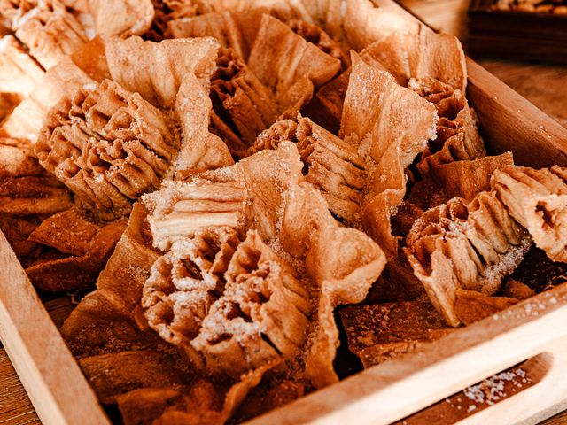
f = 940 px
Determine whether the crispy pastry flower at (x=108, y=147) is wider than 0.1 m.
no
